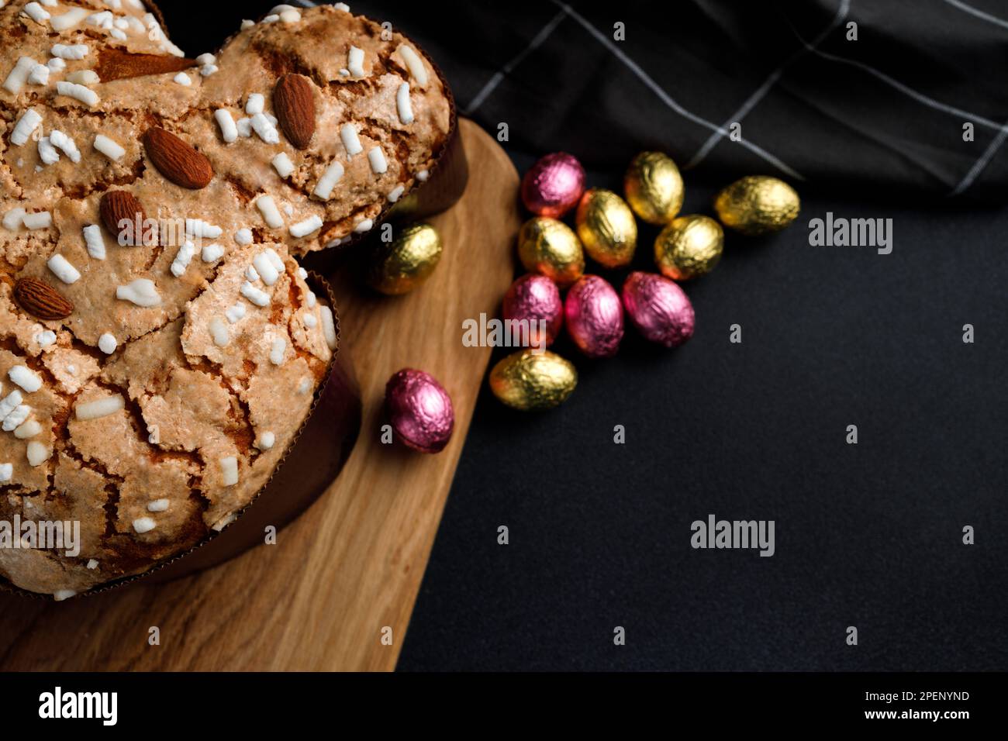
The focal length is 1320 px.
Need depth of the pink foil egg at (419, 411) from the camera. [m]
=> roughly 0.40 m
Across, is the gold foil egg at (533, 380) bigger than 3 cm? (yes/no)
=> no
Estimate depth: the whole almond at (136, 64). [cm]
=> roughly 37 cm
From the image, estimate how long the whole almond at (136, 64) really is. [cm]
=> roughly 3 cm
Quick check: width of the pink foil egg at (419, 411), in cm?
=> roughly 2 cm
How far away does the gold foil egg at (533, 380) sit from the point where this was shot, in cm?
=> roughly 42 cm
